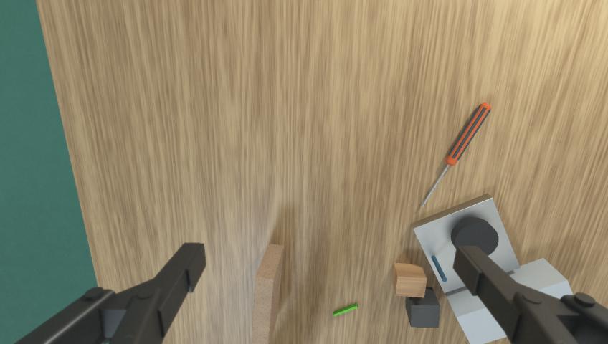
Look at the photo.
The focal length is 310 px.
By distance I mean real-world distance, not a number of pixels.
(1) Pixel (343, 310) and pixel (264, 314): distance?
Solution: 0.132m
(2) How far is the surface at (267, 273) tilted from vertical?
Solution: 0°
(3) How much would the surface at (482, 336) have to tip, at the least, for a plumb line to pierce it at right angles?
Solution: 0°
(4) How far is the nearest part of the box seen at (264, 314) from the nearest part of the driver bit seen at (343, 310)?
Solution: 0.083m
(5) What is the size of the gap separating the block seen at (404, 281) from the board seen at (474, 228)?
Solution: 0.011m
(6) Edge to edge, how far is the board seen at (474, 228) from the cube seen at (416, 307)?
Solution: 0.011m
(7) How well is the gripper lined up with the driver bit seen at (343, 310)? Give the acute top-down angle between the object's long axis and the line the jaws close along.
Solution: 30°
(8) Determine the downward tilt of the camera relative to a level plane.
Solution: 71°
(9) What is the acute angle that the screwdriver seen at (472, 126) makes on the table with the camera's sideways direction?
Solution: 66°
